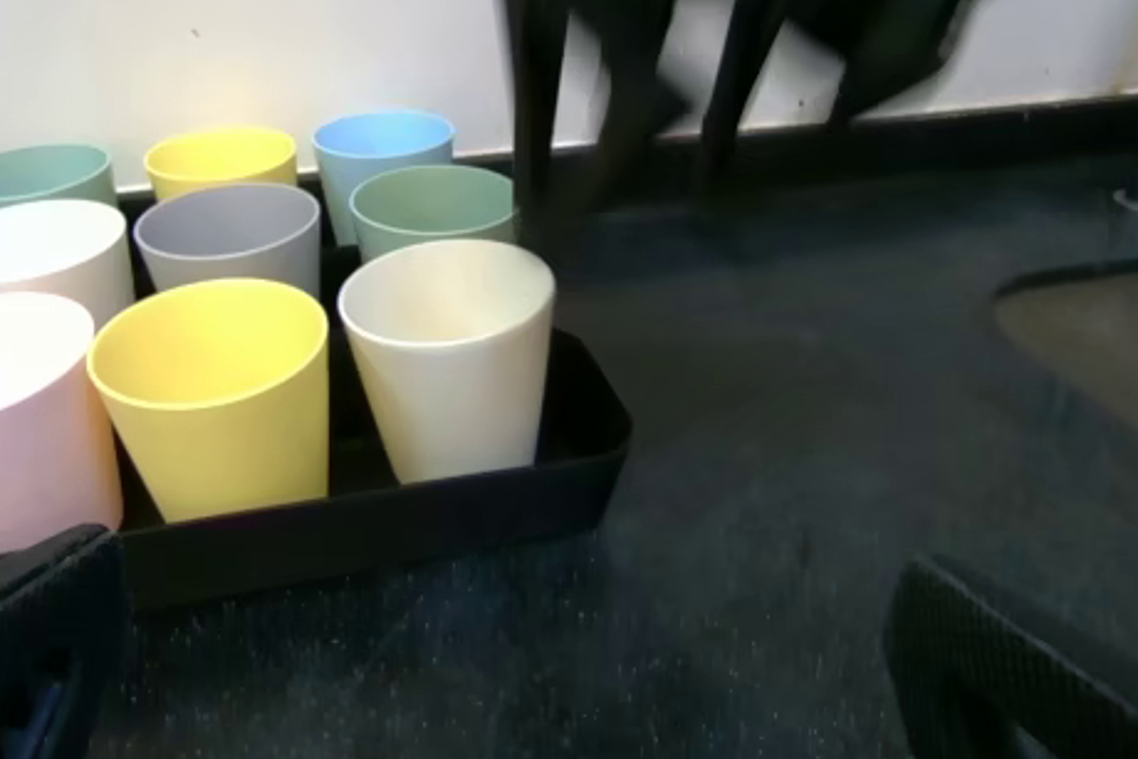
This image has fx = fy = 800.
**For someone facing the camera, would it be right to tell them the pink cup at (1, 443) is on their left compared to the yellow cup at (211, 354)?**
no

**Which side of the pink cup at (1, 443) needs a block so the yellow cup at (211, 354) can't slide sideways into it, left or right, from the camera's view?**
right

